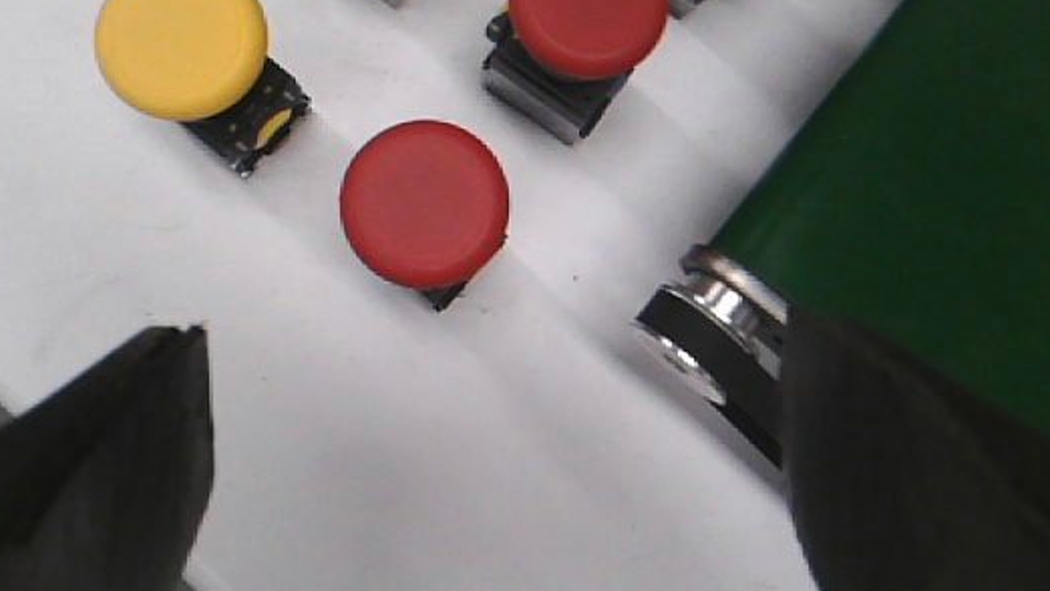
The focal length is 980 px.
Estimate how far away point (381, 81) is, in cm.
30.0
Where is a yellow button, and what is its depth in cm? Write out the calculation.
Pixel: (182, 37)
Edges: (95, 39), (266, 39)
Apparent size = 266 - 95 = 171 px
True size ≈ 3.7 cm
Depth = focal length * true size / apparent size = 980 * 3.7 / 171 = 21.2 cm
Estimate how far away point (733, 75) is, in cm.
30.7
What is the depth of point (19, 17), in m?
0.297
